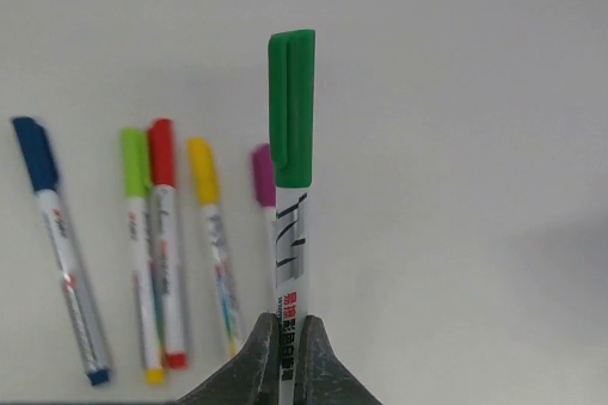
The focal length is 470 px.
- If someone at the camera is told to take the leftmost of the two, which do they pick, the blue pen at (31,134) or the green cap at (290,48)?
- the blue pen
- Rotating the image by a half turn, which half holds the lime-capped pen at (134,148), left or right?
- right
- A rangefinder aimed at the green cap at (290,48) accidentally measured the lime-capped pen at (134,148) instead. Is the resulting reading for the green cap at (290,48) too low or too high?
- too high
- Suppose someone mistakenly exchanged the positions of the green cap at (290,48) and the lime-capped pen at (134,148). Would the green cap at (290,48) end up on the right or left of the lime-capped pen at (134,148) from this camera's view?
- left
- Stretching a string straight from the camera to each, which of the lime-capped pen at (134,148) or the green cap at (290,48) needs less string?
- the green cap
